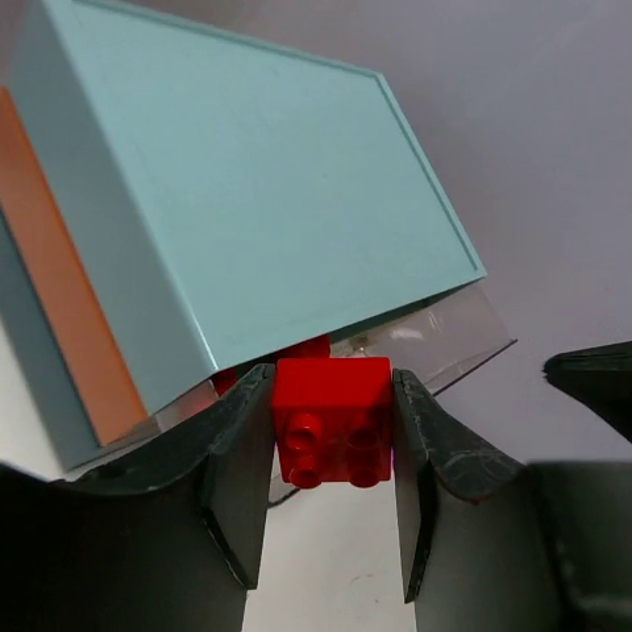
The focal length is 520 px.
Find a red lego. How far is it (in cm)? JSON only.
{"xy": [332, 402], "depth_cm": 13.3}
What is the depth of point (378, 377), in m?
0.140
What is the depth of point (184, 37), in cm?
33.9
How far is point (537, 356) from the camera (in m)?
0.654
